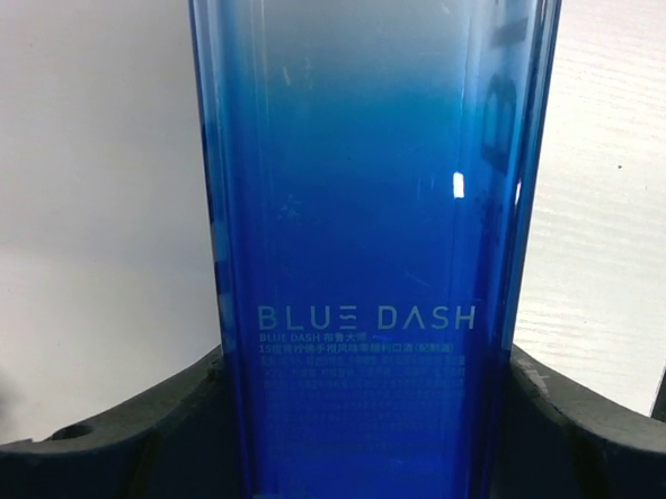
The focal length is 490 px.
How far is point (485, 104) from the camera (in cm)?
9.3
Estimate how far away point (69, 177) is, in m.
0.227
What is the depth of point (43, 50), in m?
0.216
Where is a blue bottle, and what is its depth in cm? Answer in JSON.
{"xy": [374, 96], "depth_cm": 9.2}
